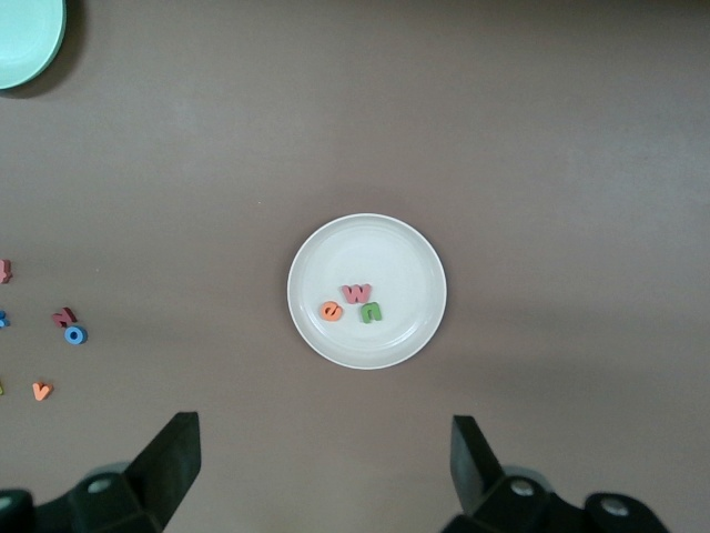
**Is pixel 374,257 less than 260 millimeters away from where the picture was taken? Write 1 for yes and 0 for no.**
0

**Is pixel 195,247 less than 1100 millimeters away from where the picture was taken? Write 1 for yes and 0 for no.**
1

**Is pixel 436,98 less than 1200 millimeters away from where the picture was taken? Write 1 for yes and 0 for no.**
1

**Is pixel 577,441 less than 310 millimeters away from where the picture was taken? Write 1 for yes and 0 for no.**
0

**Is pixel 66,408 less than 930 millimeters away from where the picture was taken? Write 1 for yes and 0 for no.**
1

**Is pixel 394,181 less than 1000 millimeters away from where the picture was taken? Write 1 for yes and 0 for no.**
1

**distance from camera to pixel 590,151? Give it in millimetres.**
518

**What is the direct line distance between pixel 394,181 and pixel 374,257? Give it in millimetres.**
97

